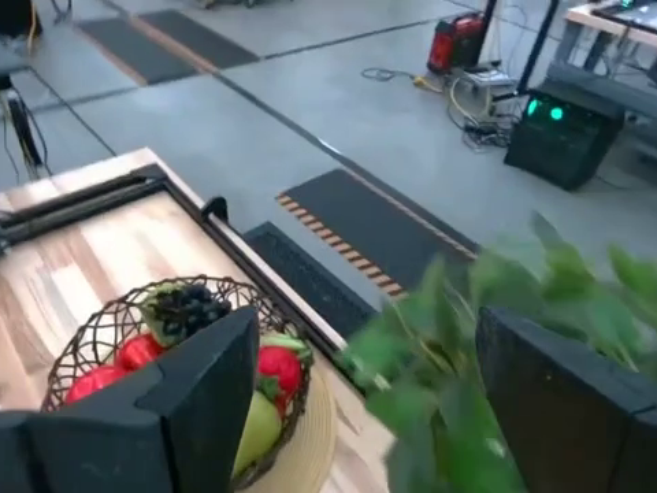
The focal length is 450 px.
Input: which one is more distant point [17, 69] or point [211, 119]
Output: point [211, 119]
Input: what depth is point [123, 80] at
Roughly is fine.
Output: 3.6 m
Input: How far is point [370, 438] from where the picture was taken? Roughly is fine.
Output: 0.6 m
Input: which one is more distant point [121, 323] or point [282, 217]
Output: point [282, 217]
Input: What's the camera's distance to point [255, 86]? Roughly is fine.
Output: 3.8 m
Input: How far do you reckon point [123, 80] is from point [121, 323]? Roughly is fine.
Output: 3.6 m
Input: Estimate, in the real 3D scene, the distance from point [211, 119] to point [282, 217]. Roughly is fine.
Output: 1.2 m
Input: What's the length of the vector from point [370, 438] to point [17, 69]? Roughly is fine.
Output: 1.2 m
